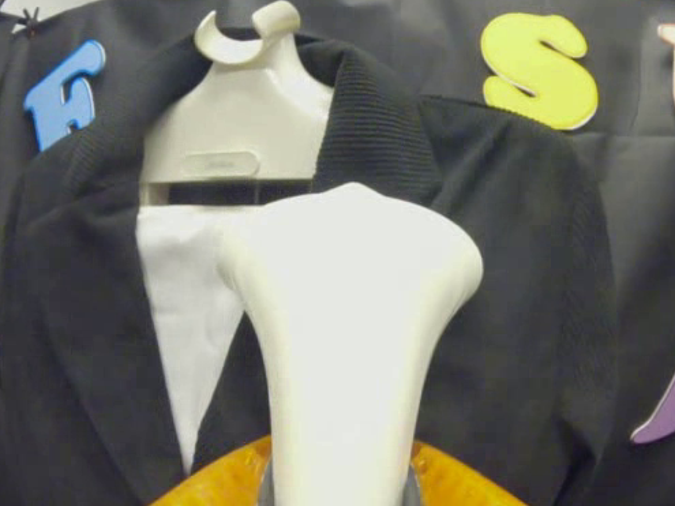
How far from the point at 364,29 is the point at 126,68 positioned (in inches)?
18.06

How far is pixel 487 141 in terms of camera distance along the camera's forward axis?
0.203 meters

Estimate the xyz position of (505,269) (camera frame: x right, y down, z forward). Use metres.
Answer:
(0.077, 0.008, 0.192)

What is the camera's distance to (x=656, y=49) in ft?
1.708

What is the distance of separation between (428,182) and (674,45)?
2.377ft

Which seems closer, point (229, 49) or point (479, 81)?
point (229, 49)

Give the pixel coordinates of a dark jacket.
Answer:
(74, 340)

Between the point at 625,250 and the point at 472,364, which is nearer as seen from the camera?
the point at 472,364

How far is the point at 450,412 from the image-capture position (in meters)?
0.181

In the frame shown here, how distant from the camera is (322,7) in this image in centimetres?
65.6

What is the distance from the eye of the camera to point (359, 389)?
0.113 m

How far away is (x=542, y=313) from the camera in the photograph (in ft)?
0.630

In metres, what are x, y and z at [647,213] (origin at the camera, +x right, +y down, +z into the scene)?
(0.482, -0.075, 0.559)

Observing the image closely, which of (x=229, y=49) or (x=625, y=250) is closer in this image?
(x=229, y=49)

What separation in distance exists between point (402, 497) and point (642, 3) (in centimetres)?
92.3

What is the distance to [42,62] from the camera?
0.731 metres

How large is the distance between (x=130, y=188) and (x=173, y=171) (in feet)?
0.090

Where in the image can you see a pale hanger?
(237,115)

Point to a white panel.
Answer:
(183, 313)

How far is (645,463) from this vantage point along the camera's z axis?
600 millimetres
